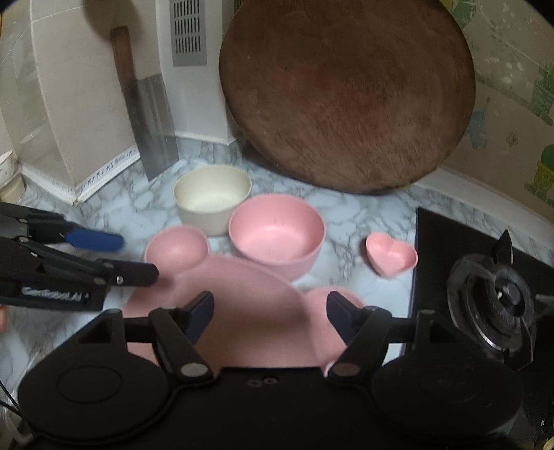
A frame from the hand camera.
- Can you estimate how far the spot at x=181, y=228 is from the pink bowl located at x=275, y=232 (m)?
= 0.133
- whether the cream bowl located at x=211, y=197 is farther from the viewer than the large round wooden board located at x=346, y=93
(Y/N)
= Y
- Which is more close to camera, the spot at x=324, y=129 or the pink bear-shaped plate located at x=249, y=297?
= pink bear-shaped plate located at x=249, y=297
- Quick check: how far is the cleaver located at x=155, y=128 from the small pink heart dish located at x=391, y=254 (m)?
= 0.456
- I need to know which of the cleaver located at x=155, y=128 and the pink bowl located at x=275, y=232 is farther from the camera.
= cleaver
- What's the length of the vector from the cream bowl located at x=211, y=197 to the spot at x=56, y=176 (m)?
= 0.307
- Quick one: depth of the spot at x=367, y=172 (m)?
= 0.390
